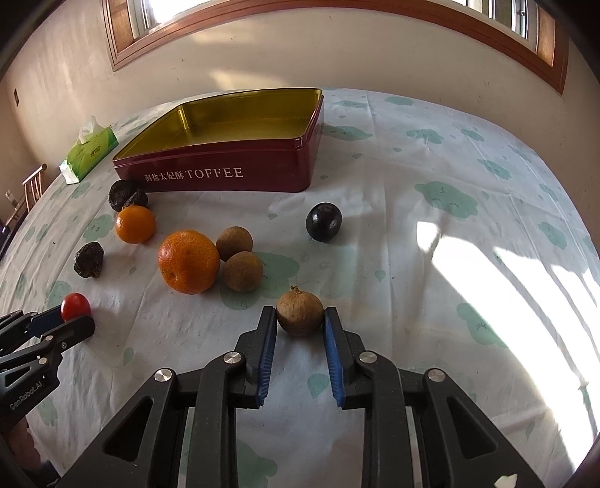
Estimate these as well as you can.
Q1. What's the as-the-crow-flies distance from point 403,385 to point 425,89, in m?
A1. 0.660

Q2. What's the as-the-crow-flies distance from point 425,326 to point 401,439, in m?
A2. 0.096

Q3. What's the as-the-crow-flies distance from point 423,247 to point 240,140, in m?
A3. 0.161

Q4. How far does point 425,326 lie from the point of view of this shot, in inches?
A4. 4.8

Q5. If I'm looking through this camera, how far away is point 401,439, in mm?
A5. 40

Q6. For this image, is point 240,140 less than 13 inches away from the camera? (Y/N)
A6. Y

